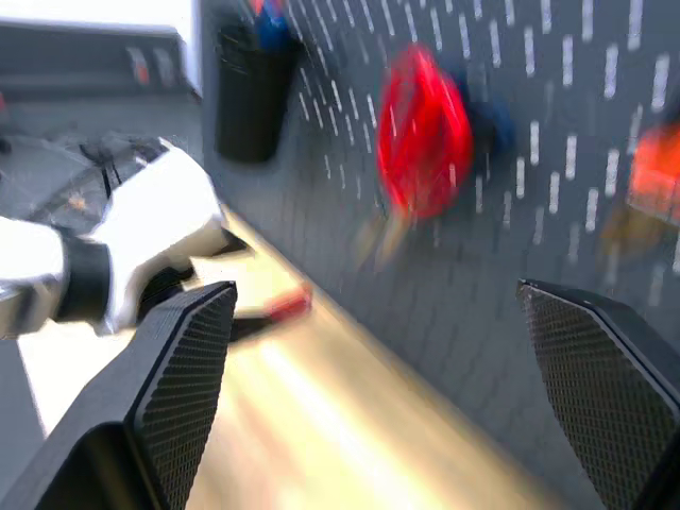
**Give me the range from the camera to the point at 601,186.**
Approximately 223 mm

**Give the depth of the point at 428,352 relative to the camera.**
Approximately 385 mm

**What's the camera's distance to the point at 192,395?**
Approximately 75 mm

**Let me know the depth of the point at 223,102.**
Approximately 340 mm

**Camera distance of the point at 180,359?**
Approximately 71 mm

**Less than 270 mm from the camera: is that where the point at 262,396 is? Reply YES or NO.**
NO

**How far off is the point at 660,46 from whoever took this picture?**
Approximately 186 mm

